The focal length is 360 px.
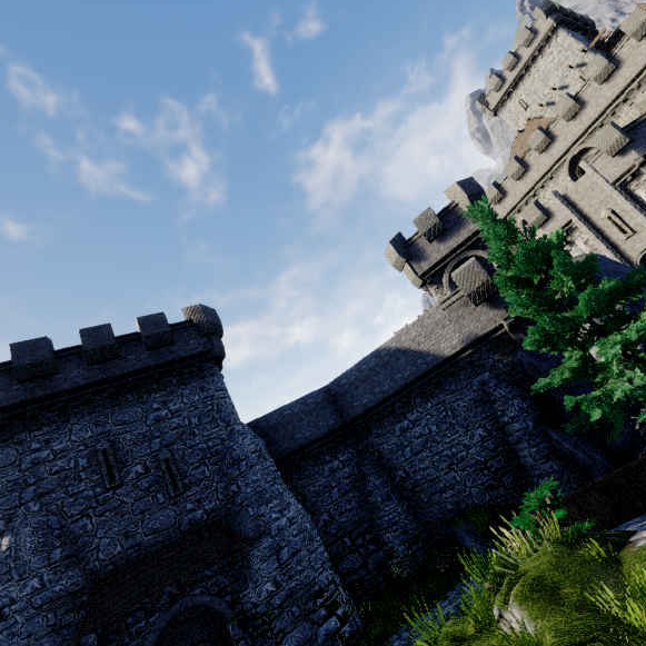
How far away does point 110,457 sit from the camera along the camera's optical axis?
1542 centimetres

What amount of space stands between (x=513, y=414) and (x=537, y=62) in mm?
47314

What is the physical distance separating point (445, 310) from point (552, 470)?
8.27 metres

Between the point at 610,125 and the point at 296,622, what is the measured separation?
35.2 metres

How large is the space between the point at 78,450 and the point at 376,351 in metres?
14.8

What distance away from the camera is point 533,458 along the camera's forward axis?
14.7 m

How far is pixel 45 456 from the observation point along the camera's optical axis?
14803 mm

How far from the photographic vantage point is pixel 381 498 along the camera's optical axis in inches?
730

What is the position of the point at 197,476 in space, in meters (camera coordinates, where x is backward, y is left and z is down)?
(-16.16, 5.73, 7.04)

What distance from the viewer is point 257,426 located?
66.1ft

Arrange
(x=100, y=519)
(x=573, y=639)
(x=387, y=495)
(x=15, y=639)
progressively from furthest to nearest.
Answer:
(x=387, y=495) → (x=100, y=519) → (x=15, y=639) → (x=573, y=639)

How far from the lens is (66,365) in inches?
652

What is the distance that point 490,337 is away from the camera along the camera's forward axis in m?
16.8

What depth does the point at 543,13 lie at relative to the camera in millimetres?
40508

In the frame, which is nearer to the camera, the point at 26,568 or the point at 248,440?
the point at 26,568

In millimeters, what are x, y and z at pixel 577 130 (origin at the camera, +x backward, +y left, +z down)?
(-30655, -21872, -16439)

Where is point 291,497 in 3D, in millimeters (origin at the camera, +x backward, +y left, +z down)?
(-16805, 1474, 8384)

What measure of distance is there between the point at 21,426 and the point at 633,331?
21979 mm

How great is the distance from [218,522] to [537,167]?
3890cm

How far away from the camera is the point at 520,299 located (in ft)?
38.7

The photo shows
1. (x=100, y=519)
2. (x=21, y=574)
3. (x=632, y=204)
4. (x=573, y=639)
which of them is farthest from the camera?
(x=632, y=204)

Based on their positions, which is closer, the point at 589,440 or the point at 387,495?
the point at 589,440

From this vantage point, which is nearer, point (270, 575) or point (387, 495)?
point (270, 575)
